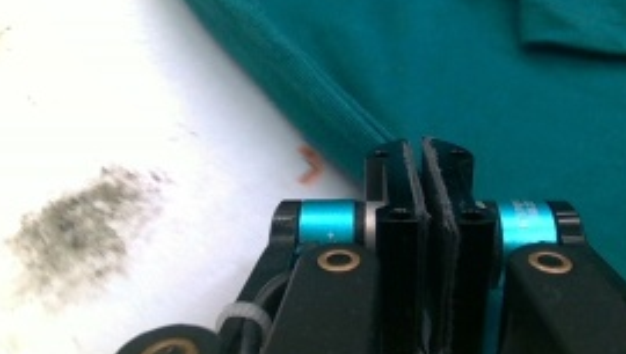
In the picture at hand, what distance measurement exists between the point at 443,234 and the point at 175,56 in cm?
10.4

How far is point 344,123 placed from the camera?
0.360 ft

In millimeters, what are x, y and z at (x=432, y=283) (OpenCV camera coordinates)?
(20, 18, 82)

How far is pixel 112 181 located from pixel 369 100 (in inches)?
2.58

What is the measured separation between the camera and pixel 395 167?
0.303 ft

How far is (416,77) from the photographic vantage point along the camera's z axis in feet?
0.410

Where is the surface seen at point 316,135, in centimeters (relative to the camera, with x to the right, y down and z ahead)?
(0.1, -1.0, 11.7)

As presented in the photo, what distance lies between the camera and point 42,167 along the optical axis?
131 mm

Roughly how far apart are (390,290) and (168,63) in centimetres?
10.0

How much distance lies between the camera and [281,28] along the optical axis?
142 millimetres

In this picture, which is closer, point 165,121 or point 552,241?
point 552,241

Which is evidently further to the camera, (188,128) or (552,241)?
(188,128)

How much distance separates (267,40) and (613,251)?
0.093 metres

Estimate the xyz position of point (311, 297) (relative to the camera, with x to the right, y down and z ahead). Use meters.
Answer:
(0.000, 0.016, 0.066)

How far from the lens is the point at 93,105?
0.142m

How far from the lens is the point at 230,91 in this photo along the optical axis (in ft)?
0.456

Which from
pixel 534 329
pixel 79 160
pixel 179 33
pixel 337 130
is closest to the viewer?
pixel 534 329

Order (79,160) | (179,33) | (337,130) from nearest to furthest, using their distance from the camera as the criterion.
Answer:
(337,130), (79,160), (179,33)

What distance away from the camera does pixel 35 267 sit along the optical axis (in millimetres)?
117

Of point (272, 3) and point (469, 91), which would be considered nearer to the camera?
point (469, 91)

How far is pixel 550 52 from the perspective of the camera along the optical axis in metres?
0.134

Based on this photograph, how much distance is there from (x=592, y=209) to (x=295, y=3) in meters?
0.100

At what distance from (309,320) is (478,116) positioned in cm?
7.5
